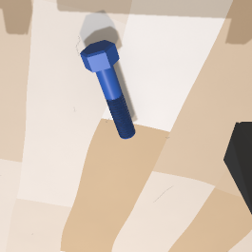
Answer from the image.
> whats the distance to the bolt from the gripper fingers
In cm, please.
4.3 cm
